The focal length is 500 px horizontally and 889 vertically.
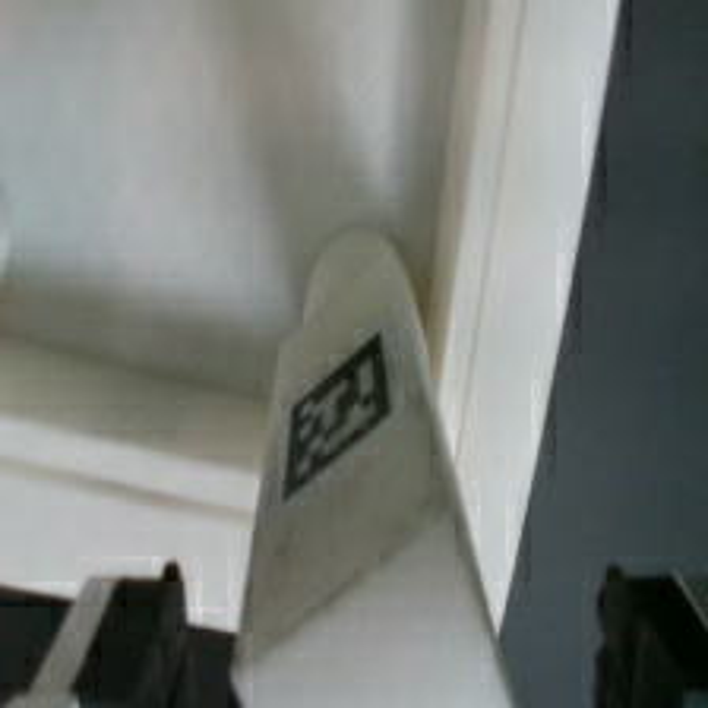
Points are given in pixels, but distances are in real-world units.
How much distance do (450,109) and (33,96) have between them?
4.41 inches

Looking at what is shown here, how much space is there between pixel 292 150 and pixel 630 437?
121 mm

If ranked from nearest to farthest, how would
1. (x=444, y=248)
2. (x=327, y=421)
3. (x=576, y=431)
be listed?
1. (x=327, y=421)
2. (x=444, y=248)
3. (x=576, y=431)

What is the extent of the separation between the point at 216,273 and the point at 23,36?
5.9 cm

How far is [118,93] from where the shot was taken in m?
0.134

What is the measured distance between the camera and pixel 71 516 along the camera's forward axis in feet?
0.433

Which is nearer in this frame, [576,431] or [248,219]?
[248,219]

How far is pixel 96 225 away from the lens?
141 millimetres

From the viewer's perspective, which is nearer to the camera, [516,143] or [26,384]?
[516,143]

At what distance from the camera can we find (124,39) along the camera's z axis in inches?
5.16

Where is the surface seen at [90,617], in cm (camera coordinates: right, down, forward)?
(-4.0, 2.3, 7.5)

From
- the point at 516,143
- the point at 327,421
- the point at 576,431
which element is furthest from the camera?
the point at 576,431

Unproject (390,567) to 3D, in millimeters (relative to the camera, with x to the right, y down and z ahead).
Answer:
(4, 15, 61)

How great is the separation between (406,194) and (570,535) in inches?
3.57

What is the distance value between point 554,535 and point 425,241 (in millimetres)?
77

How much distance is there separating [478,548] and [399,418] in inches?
2.81

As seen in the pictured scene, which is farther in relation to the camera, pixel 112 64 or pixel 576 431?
pixel 576 431

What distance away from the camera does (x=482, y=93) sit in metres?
0.111

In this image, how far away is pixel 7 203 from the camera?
13.9 centimetres

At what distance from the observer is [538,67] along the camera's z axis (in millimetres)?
110

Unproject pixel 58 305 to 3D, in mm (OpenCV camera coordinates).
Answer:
(-87, -7, 145)

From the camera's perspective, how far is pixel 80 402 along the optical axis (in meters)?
0.136

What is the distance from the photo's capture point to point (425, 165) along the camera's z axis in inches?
5.54
